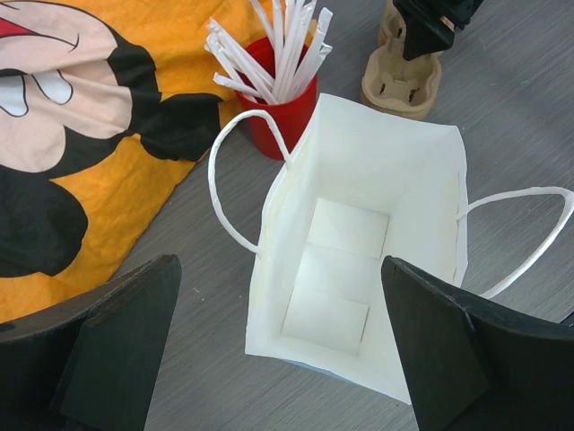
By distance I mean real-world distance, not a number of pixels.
> What's the as-the-crow-flies distance from the point at (45, 391) to the point at (450, 199)?
about 0.275 m
> What's the distance to the point at (450, 199) from the camera position?
about 0.275 m
> I'm trying to figure out if the point at (45, 391) or the point at (100, 216) is closer to the camera. Which?
the point at (45, 391)
> Tell me the distance from the viewpoint to the point at (47, 117).
about 0.399 m
> Estimate depth: the point at (541, 174).
about 0.524 m
> What's the range from the camera to the point at (500, 338)?
about 0.068 m
> Looking at this photo, what's the depth of the point at (382, 201)?
about 0.474 m
